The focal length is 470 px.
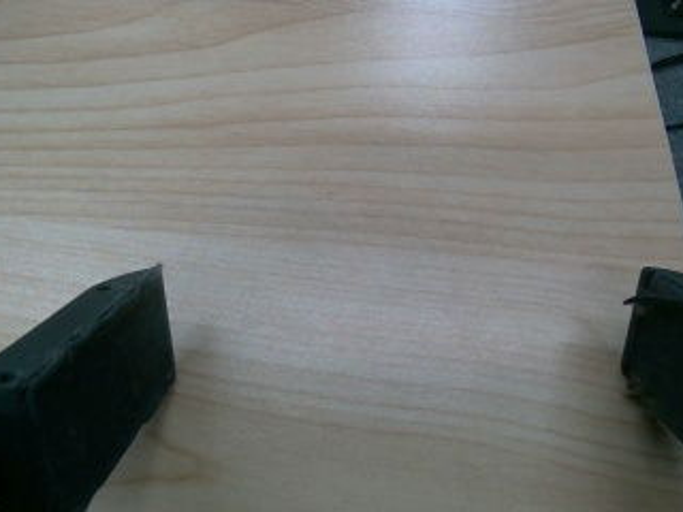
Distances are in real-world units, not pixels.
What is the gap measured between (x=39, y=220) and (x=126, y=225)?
0.072ft

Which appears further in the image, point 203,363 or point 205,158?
point 205,158

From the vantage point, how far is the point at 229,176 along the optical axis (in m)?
0.119

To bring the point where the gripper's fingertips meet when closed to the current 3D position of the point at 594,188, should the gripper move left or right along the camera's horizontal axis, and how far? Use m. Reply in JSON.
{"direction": "right", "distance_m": 0.051}

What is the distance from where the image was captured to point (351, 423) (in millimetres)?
92

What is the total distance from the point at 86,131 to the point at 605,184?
0.450 ft

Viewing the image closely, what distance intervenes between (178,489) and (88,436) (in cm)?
3.1

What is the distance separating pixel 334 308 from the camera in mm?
102

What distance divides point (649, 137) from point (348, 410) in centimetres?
10.6

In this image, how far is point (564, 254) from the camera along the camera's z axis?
0.106 m

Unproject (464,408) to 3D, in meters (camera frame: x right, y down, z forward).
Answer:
(0.025, 0.031, 0.092)

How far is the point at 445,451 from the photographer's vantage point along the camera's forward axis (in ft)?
0.291

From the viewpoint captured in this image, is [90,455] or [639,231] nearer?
[90,455]

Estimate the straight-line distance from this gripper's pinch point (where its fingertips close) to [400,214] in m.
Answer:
0.017

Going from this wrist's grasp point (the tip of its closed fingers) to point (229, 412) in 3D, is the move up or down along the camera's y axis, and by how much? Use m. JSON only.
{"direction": "down", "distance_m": 0.025}

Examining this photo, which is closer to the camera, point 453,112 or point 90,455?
point 90,455

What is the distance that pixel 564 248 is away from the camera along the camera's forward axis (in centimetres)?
10.7

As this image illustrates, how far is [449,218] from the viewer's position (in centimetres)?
11.1

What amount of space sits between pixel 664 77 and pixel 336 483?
128.9 centimetres

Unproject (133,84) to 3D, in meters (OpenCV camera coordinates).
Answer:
(-0.060, -0.050, 0.135)

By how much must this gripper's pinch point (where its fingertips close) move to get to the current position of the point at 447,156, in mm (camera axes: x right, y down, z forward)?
(15, -32, 8)

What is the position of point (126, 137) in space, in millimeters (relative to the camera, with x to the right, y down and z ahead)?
(-58, -32, 126)

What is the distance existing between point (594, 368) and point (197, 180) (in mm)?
102

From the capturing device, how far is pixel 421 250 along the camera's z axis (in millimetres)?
108

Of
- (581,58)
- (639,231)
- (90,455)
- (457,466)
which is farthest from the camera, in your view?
(581,58)

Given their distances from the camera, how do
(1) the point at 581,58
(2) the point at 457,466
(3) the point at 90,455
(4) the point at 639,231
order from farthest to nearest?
(1) the point at 581,58
(4) the point at 639,231
(2) the point at 457,466
(3) the point at 90,455

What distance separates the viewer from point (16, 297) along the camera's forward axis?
106 mm
